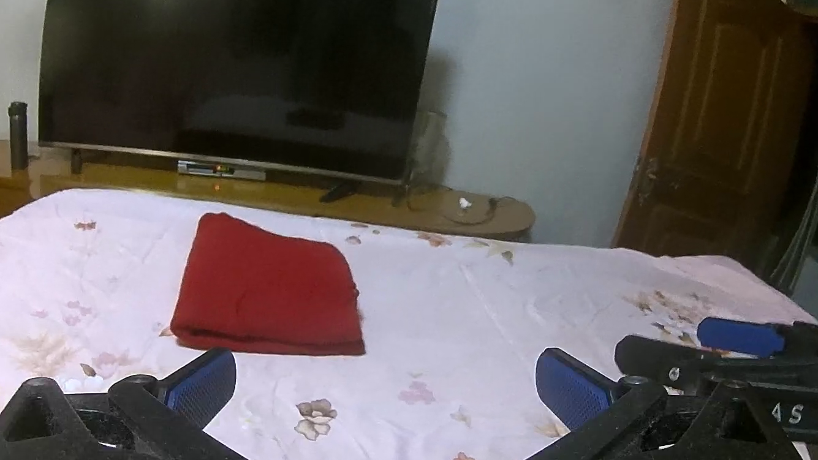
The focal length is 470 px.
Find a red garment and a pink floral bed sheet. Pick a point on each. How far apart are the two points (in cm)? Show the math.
Red garment: at (269, 290), depth ≈ 60.7 cm
Pink floral bed sheet: at (449, 309), depth ≈ 69.1 cm
Gap across the image ≈ 25.3 cm
Depth gap = 69.1 - 60.7 = 8.4 cm
Distance = √(gap across the image² + depth gap²) = √(25.3² + 8.4²) = 26.7 cm
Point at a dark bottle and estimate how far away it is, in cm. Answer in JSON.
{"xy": [18, 136], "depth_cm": 109.3}
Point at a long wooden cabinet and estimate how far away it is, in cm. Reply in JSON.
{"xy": [277, 186], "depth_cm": 136.8}
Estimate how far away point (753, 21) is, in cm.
137.5
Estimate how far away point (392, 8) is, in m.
1.19
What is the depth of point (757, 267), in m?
1.88
